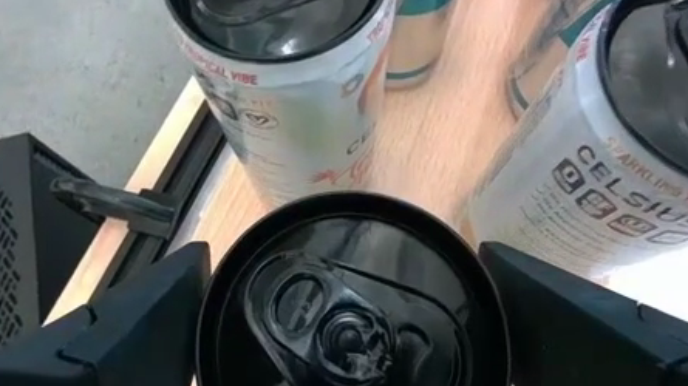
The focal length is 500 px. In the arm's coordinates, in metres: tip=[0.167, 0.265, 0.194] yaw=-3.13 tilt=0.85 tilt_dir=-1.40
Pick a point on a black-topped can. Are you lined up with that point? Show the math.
Black-topped can: at (354, 320)
Spot straight below the gripper: (344, 265)
Gap right in the picture: about 0.003 m
Gap up in the picture: about -0.016 m
Picture right, in the arm's axes = (cos(yaw), sin(yaw)) = (cos(-3.13), sin(-3.13)) = (-1.000, -0.012)
Picture up, in the arm's axes = (-sin(yaw), cos(yaw)) = (0.012, -1.000)
Move = gap right * picture right + gap up * picture up = 0.003 * (-1.000, -0.012) + (-0.016) * (0.012, -1.000) = (-0.003, 0.016) m
Goal = tip + move = (0.167, 0.265) + (-0.003, 0.016) = (0.164, 0.281) m
Length of the move = sqrt((-0.003)^2 + 0.016^2) = 0.016 m
Lined up (within 0.02 m)? 0.016 < 0.02, so yes
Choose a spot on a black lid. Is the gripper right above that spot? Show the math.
Black lid: at (282, 25)
Spot straight below the gripper: (344, 265)
Gap right in the picture: about -0.009 m
Gap up in the picture: about 0.050 m
Picture right, in the arm's axes = (cos(yaw), sin(yaw)) = (cos(-3.13), sin(-3.13)) = (-1.000, -0.012)
Picture up, in the arm's axes = (-sin(yaw), cos(yaw)) = (0.012, -1.000)
Move = gap right * picture right + gap up * picture up = -0.009 * (-1.000, -0.012) + 0.050 * (0.012, -1.000) = (0.010, -0.050) m
Goal = tip + move = (0.167, 0.265) + (0.010, -0.050) = (0.177, 0.215) m
Length of the move = sqrt(0.010^2 + (-0.050)^2) = 0.051 m
Lined up (within 0.02 m)? 0.051 >= 0.02, so no
